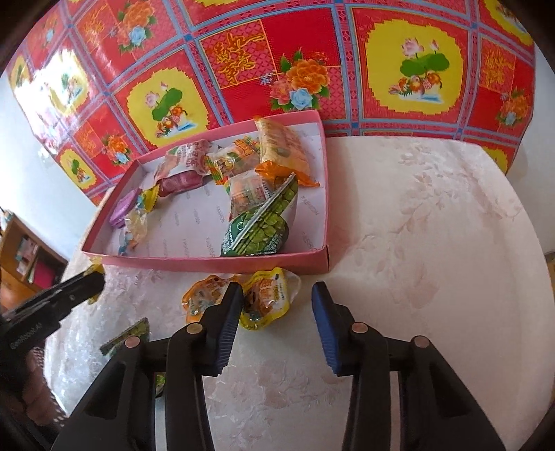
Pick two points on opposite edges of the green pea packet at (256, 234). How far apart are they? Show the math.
True span: about 5.1 cm
Opposite edges: (228, 256), (296, 204)
Apparent span = sqrt((296 - 228)^2 + (256 - 204)^2) = 86 px
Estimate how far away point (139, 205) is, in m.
0.18
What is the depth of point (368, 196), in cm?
15.9
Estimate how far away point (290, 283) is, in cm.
11.4
